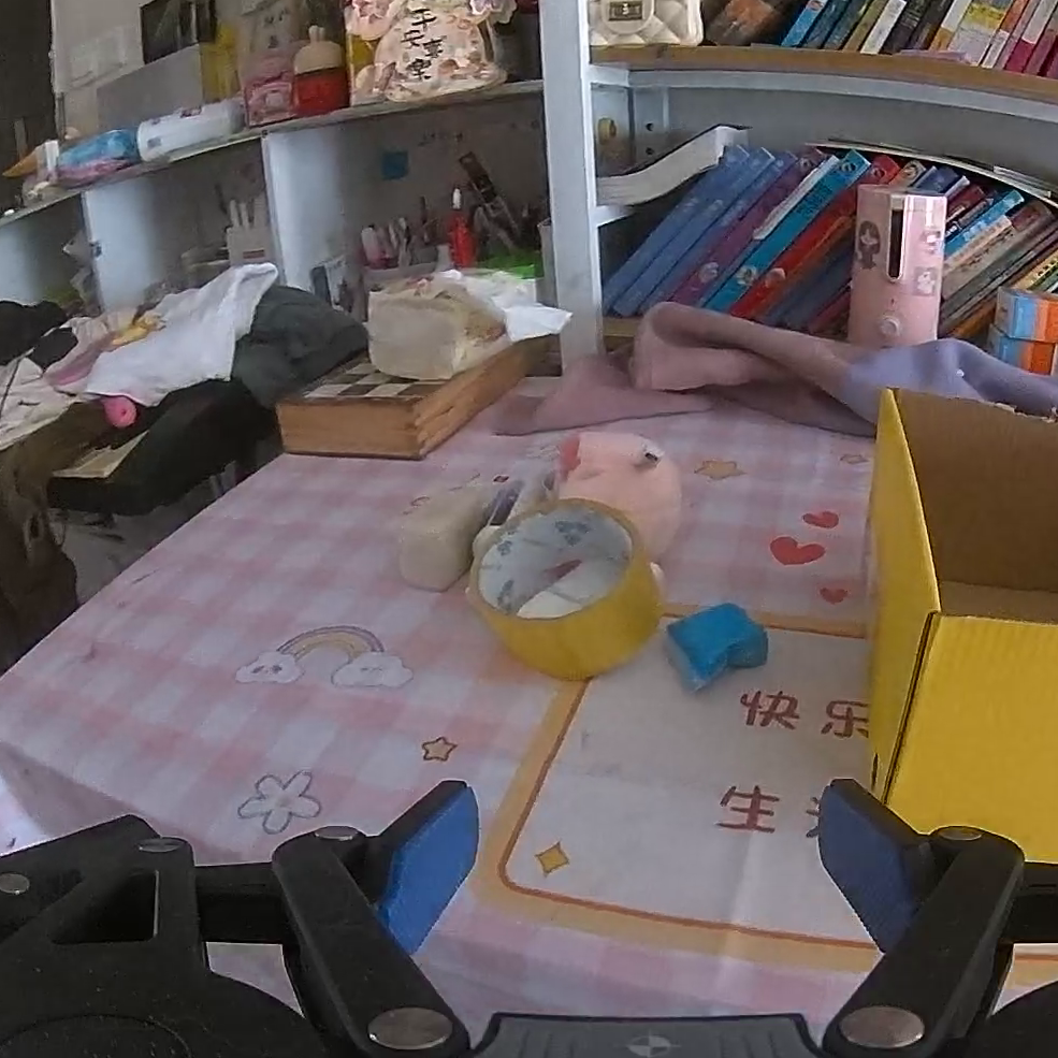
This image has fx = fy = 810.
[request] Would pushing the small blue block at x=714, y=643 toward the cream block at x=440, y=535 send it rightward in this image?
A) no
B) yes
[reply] A)
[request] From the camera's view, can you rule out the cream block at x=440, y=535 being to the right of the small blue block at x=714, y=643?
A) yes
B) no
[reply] A)
